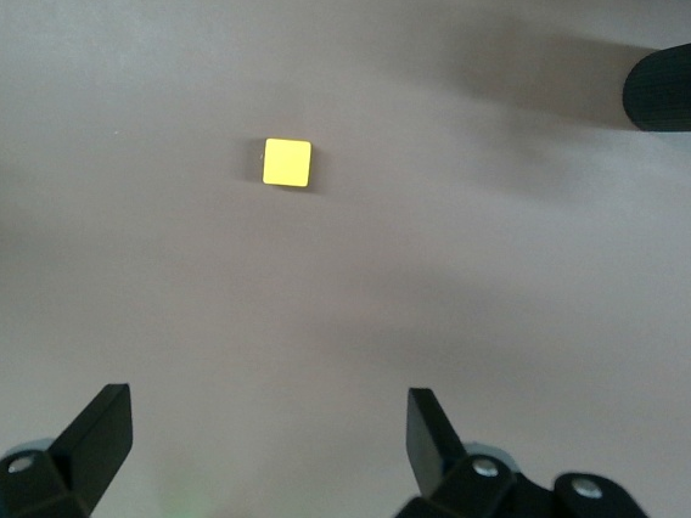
Vertically, in the gripper's view, how far is the yellow block from the jaws' center line (centimetres)? Just the number. Positive means down.
-9.7
What's the distance from my viewpoint to the yellow block (centimetres)? Just the number.
52.2
